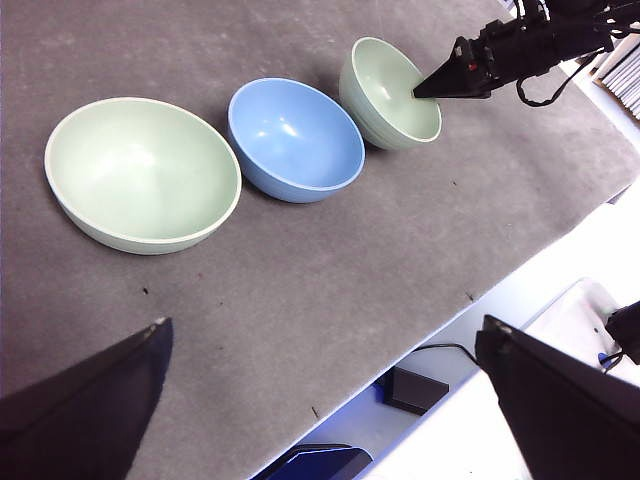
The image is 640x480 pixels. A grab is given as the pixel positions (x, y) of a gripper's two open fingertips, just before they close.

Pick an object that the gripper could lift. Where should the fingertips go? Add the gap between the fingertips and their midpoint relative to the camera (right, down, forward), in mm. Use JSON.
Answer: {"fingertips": [[152, 188], [244, 205]], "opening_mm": 76, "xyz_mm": [-106, -36, 382]}

